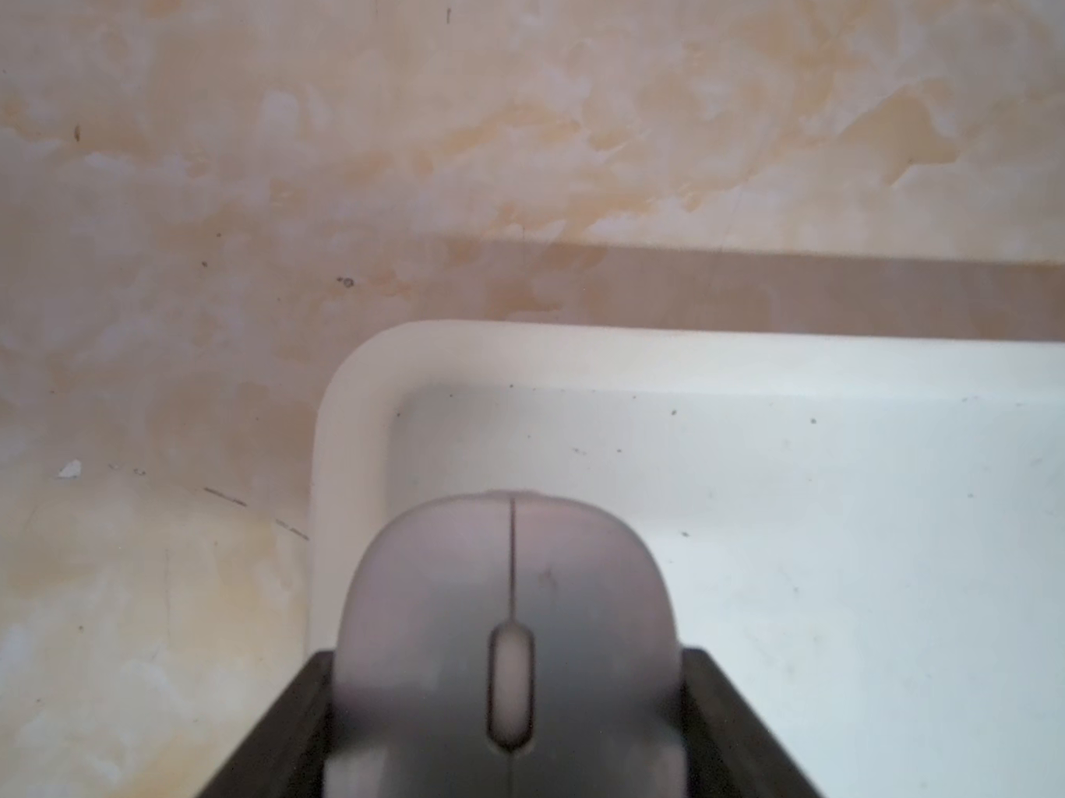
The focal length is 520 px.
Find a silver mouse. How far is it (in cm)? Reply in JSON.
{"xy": [506, 747], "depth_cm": 7.2}
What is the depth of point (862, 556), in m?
0.17
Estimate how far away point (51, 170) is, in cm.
17.2
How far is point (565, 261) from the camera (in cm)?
17.7
